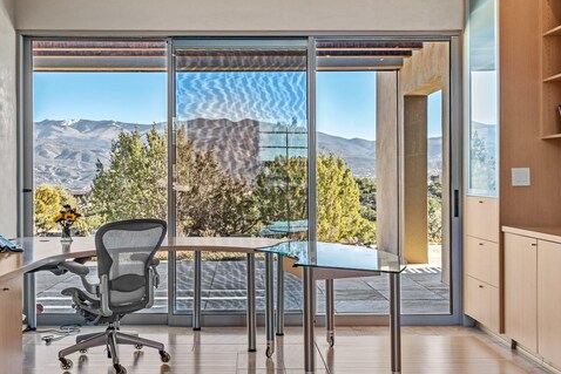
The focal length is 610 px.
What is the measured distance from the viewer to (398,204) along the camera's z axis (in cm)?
672

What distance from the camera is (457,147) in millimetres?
5362

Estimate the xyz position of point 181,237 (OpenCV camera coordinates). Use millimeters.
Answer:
(-830, 423, 5098)

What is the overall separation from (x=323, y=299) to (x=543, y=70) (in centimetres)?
259

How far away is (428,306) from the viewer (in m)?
5.56

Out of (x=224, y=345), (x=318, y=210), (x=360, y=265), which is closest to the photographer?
(x=360, y=265)

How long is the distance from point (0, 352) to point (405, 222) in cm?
455

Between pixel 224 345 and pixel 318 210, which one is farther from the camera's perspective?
pixel 318 210

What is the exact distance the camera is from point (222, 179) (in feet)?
17.5

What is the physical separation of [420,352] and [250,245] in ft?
4.73

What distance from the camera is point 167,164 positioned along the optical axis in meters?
5.29

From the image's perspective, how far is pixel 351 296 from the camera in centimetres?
579

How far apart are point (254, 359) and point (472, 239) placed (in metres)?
2.10

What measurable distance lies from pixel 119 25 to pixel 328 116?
2324mm

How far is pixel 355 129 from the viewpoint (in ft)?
21.2

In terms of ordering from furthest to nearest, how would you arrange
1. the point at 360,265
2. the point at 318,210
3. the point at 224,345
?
the point at 318,210 → the point at 224,345 → the point at 360,265

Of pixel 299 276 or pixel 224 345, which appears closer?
pixel 299 276

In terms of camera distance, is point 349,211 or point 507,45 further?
point 349,211

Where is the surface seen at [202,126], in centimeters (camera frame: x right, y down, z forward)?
(-68, -53, 533)

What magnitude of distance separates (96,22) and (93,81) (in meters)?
0.49

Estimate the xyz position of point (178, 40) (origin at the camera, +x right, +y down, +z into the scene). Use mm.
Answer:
(-870, -1255, 5251)

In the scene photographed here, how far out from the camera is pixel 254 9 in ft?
17.1

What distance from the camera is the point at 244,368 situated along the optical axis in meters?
4.02
